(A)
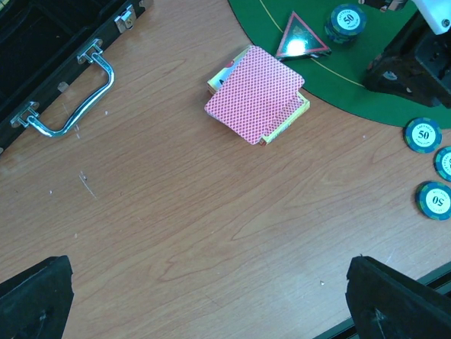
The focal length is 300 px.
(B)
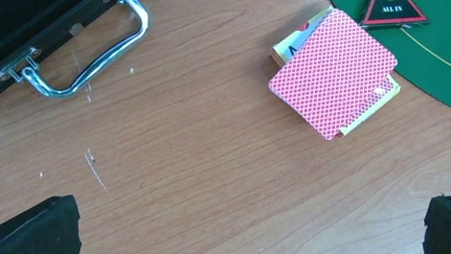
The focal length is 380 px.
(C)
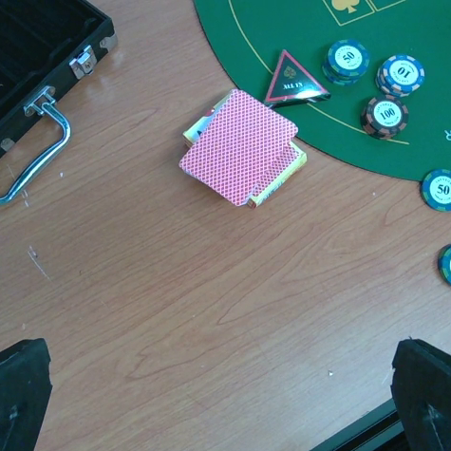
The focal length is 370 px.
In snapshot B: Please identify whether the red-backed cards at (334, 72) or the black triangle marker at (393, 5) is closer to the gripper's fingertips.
the red-backed cards
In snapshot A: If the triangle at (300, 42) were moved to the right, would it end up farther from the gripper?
yep
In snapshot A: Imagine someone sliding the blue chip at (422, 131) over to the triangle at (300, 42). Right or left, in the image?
left
